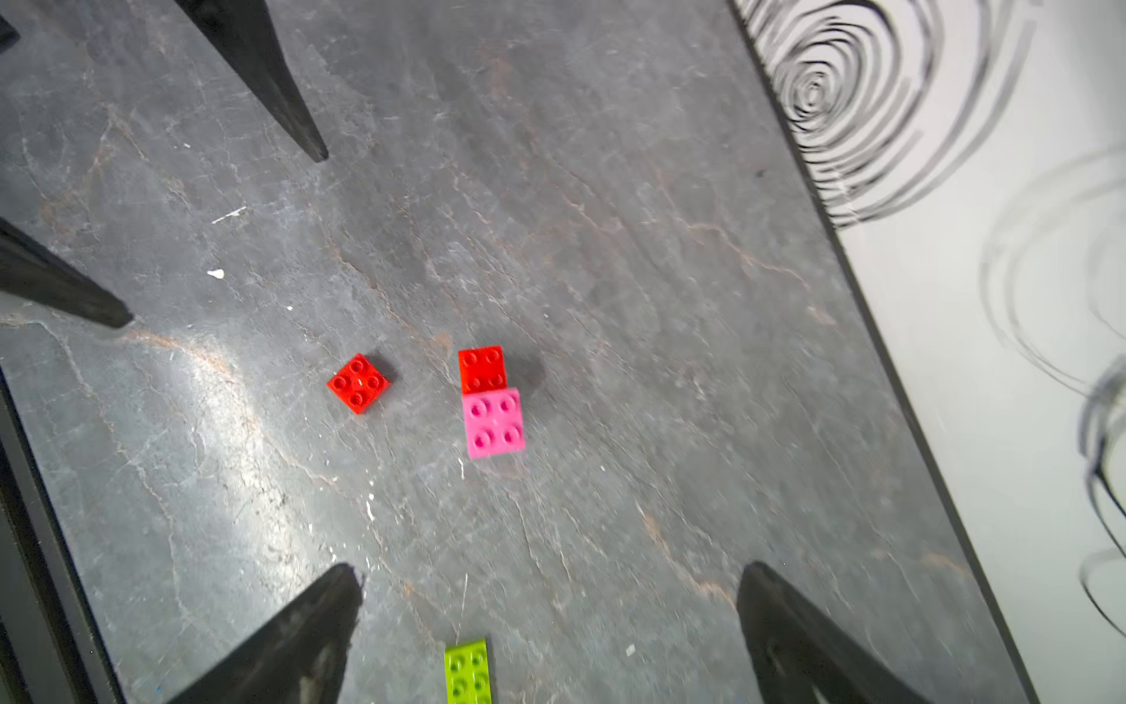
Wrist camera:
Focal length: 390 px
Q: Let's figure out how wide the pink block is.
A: approximately 1.2 inches
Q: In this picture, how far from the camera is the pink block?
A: approximately 8.7 inches
